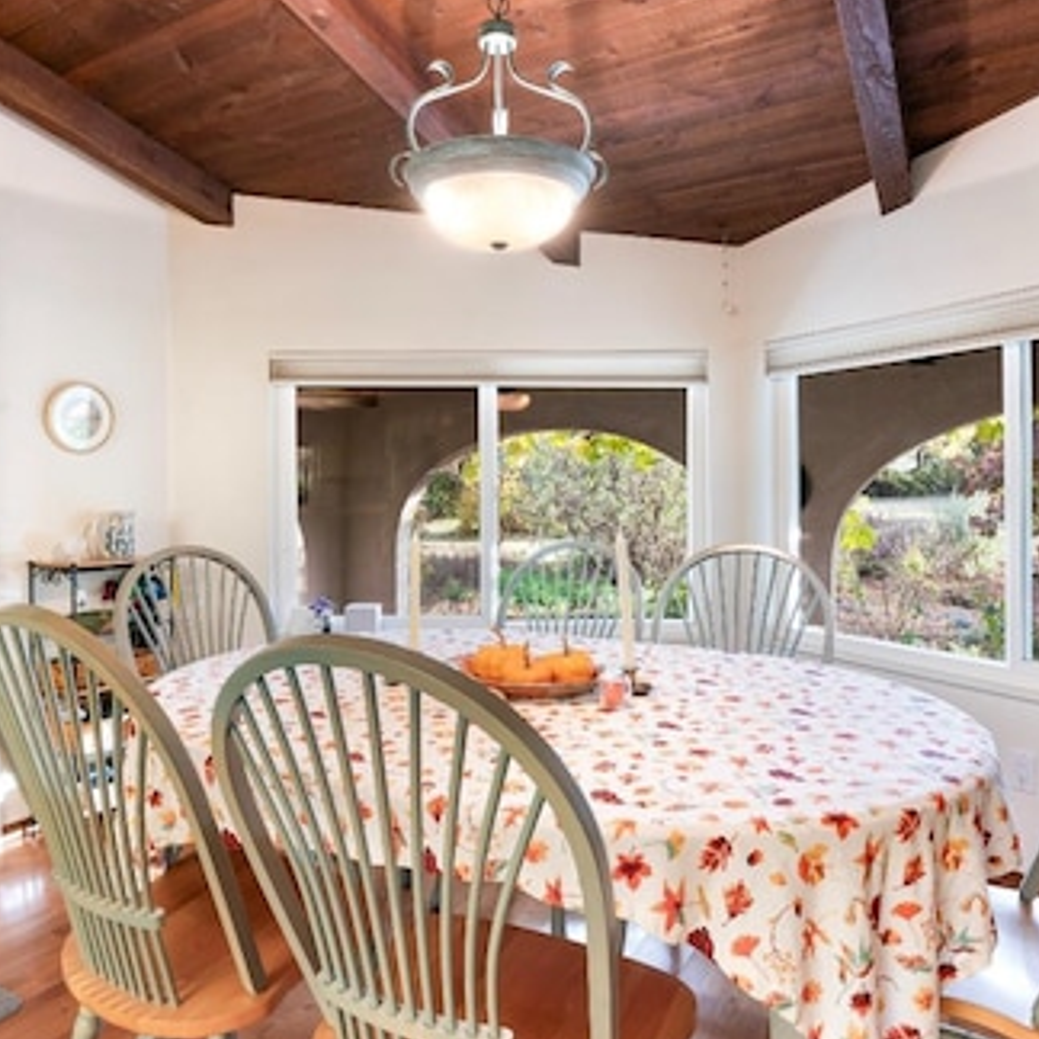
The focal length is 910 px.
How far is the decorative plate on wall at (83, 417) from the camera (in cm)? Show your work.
Edge pixels: (78, 380), (78, 454)
True size ≈ 25.6 cm
Size in pixels = 454 - 380 = 74 px
Distance from the camera = focal length * true size / size in pixels = 910 * 25.6 / 74 = 314.8 cm
